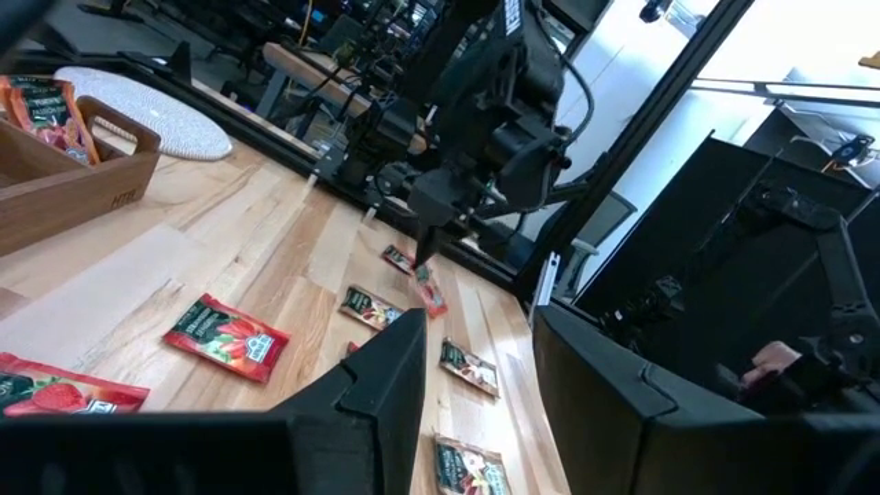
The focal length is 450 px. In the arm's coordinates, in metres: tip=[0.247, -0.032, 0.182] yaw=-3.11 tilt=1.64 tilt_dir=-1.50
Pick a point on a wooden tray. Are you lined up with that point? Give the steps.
Wooden tray: pixel (59, 191)
Where the gripper would land if lowered vertically: below the picture
Offset right in the picture ≈ -0.232 m
Offset up in the picture ≈ 0.198 m
Picture right, in the arm's axes = (cos(yaw), sin(yaw)) = (cos(-3.11), sin(-3.11)) = (-1.000, -0.032)
Picture up, in the arm's axes = (-sin(yaw), cos(yaw)) = (0.032, -1.000)
Move = offset right × picture right + offset up × picture up = -0.232 × (-1.000, -0.032) + 0.198 × (0.032, -1.000) = (0.238, -0.191) m
Target = tip + move = (0.247, -0.032) + (0.238, -0.191) = (0.485, -0.223) m
Length of the move = √(0.238² + (-0.191)²) = 0.305 m
Lined up (within 0.02 m)? 0.305 ≥ 0.02, so no
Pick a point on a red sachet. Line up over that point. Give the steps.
Red sachet: pixel (215, 330)
Where the gripper would land if lowered vertically: below the picture
Offset right in the picture ≈ -0.098 m
Offset up in the picture ≈ 0.199 m
Picture right, in the arm's axes = (cos(yaw), sin(yaw)) = (cos(-3.11), sin(-3.11)) = (-1.000, -0.032)
Picture up, in the arm's axes = (-sin(yaw), cos(yaw)) = (0.032, -1.000)
Move = offset right × picture right + offset up × picture up = -0.098 × (-1.000, -0.032) + 0.199 × (0.032, -1.000) = (0.104, -0.196) m
Target = tip + move = (0.247, -0.032) + (0.104, -0.196) = (0.351, -0.228) m
Length of the move = √(0.104² + (-0.196)²) = 0.222 m
Already lined up (within 0.02 m)? 0.222 ≥ 0.02, so no
